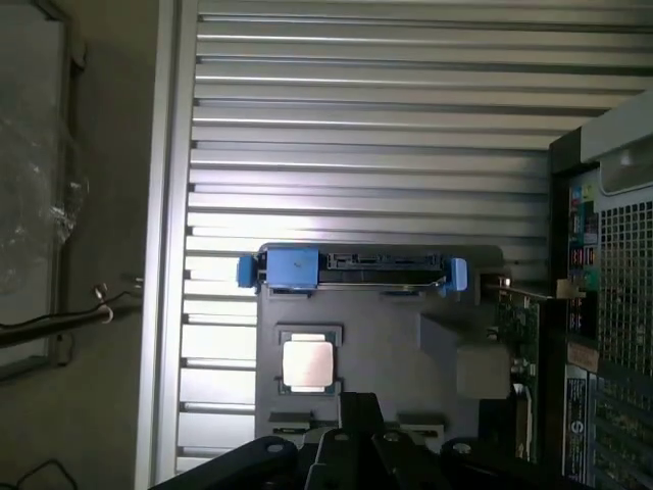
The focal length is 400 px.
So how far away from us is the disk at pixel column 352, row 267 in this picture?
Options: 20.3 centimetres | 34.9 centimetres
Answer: 20.3 centimetres
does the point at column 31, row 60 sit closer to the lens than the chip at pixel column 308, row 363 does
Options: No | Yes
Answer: No
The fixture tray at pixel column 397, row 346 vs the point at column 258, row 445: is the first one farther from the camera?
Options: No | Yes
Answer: Yes
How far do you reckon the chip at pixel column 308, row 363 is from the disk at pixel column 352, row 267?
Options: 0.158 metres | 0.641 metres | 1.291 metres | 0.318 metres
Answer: 0.158 metres
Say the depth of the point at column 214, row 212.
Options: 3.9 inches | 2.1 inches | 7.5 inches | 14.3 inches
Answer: 14.3 inches
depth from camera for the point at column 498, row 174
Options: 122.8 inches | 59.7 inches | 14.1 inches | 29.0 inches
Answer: 14.1 inches
